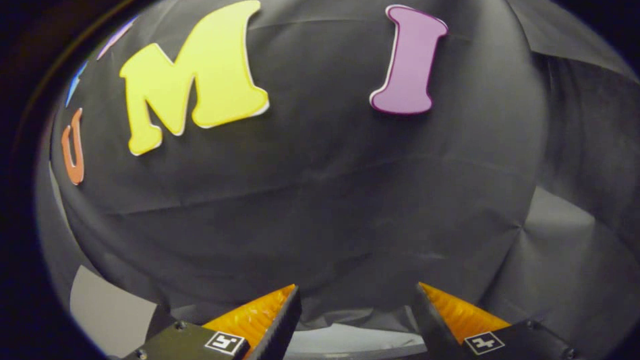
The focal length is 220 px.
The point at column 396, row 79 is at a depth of 34 centimetres.
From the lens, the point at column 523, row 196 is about 32 centimetres away.
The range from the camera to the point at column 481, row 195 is 39 centimetres.
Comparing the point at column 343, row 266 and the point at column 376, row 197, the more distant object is the point at column 343, row 266.
